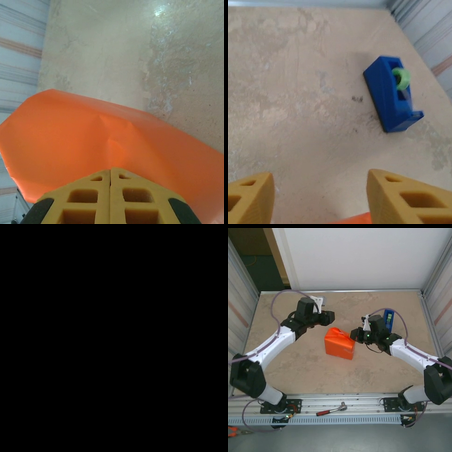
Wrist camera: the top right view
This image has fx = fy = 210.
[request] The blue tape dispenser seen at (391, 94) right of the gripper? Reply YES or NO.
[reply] YES
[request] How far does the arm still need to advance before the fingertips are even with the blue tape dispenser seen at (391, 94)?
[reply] About 31.3 centimetres, forward only.
